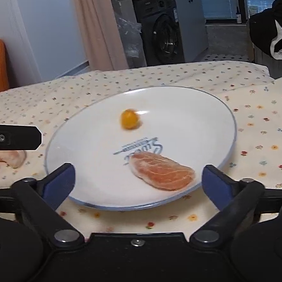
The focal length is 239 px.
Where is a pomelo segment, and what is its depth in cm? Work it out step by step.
Position in the image: (163, 171)
Endpoints: (153, 187), (166, 157)
Size in the image = √((166 - 153)² + (187 - 157)²) = 33 px
Real size ≈ 3.0 cm
Distance = focal length × real size / size in the image = 239 × 3.0 / 33 = 21.7 cm
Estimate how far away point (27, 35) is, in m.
0.984
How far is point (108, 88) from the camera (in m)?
0.471
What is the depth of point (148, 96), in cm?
32.9
